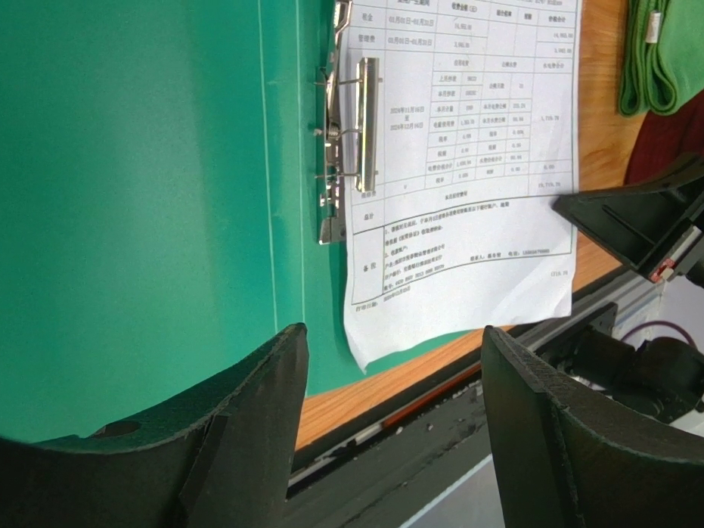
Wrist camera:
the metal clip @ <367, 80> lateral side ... Left.
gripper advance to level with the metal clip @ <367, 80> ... 18.4 cm.
